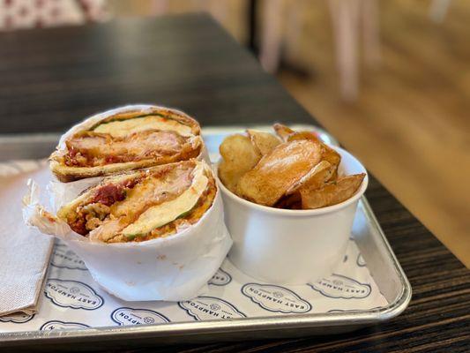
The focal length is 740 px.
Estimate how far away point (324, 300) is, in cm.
48.4
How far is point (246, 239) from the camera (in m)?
0.490
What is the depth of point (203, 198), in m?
0.457
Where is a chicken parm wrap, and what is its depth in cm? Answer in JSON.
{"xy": [142, 204], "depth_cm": 46.6}
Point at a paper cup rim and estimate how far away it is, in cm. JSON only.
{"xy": [299, 212], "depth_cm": 45.8}
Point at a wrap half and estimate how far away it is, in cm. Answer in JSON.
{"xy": [143, 230], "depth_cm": 44.7}
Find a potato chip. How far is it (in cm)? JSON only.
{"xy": [279, 171], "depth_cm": 47.2}
